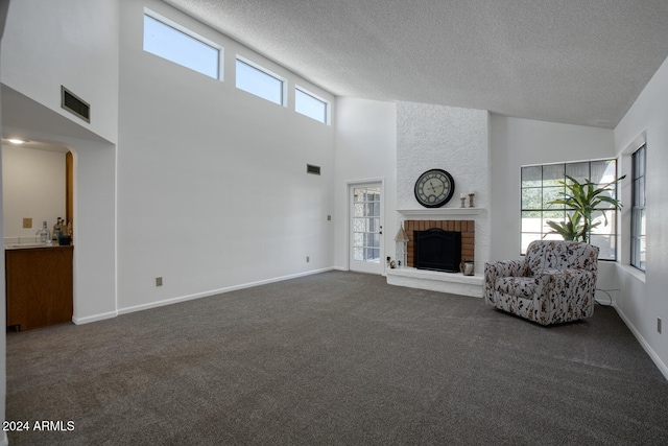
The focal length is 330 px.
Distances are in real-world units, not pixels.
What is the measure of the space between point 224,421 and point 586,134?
17.9 ft

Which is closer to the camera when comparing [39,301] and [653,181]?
[653,181]

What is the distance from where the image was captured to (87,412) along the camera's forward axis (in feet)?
6.46

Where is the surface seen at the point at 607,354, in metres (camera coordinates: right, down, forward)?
(2.34, 1.12, 2.80)

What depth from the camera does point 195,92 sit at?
4660 millimetres

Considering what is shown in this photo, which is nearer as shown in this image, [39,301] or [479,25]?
[479,25]

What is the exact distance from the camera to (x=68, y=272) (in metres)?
3.69

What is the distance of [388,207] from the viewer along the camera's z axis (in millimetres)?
6551

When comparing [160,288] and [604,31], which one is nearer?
[604,31]

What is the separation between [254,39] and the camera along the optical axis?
4398 mm

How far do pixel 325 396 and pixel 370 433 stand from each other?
1.46ft

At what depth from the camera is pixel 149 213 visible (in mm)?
4195

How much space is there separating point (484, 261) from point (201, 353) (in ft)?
14.0

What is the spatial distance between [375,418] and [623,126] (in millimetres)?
4344

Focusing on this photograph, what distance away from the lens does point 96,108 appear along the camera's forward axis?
11.0 ft

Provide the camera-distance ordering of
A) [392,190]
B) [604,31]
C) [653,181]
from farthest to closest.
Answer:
[392,190] > [653,181] > [604,31]

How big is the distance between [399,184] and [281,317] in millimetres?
3407

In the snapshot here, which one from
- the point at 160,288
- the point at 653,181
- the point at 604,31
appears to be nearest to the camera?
the point at 604,31

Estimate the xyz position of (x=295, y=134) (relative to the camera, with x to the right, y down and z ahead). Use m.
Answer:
(-0.73, -1.70, 6.28)

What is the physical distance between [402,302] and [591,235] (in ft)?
9.28

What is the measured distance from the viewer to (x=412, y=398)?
2104mm

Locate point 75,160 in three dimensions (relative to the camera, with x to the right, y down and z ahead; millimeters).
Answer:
(-2841, -689, 3605)

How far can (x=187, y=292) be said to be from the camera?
4.59 m
